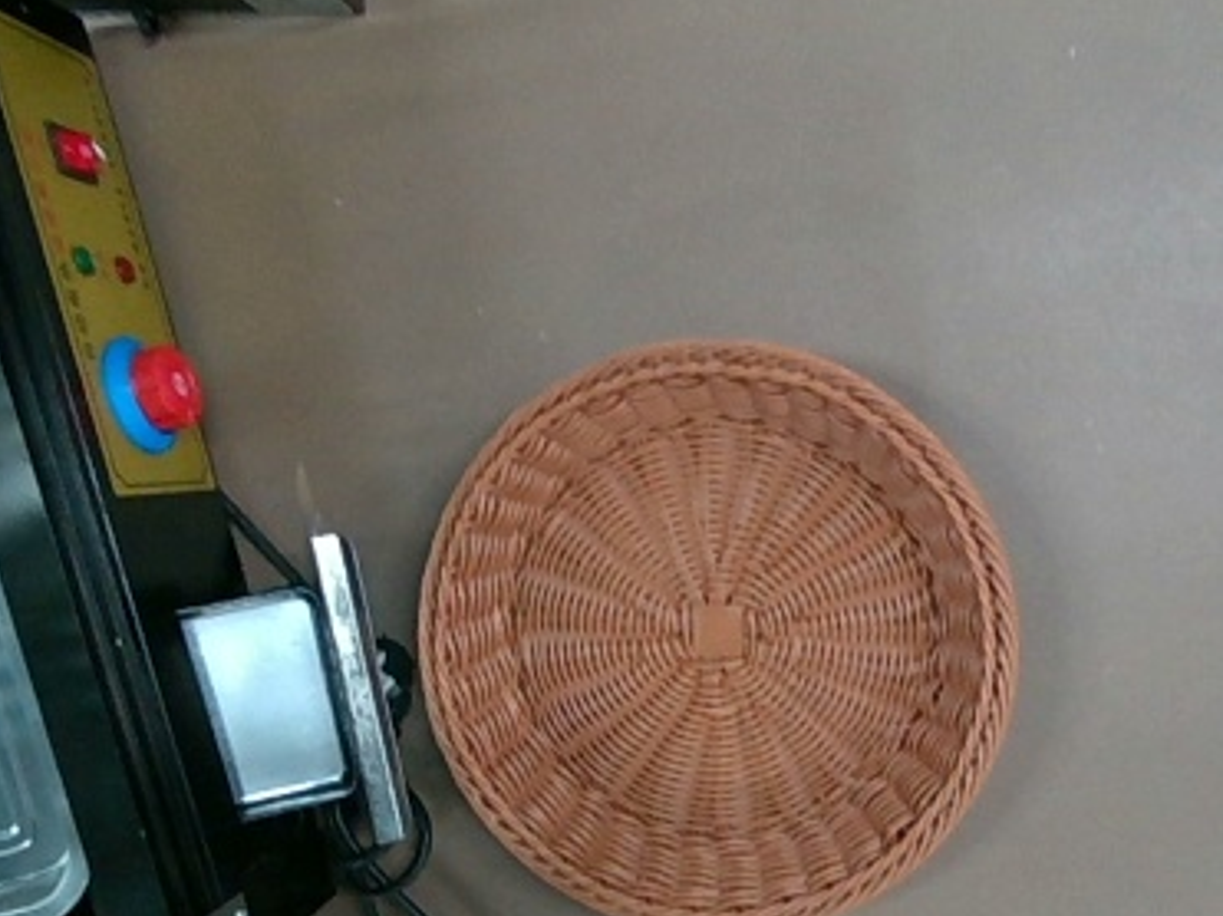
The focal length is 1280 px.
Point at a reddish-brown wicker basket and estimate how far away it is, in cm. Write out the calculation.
Pixel: (723, 637)
Edge pixels: (423, 639), (1016, 639)
Apparent size = 1016 - 423 = 593 px
True size ≈ 28.8 cm
Distance = focal length × true size / apparent size = 1280 × 28.8 / 593 = 62.2 cm
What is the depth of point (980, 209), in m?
0.642
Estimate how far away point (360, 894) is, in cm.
68.4
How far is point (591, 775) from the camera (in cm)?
67.2
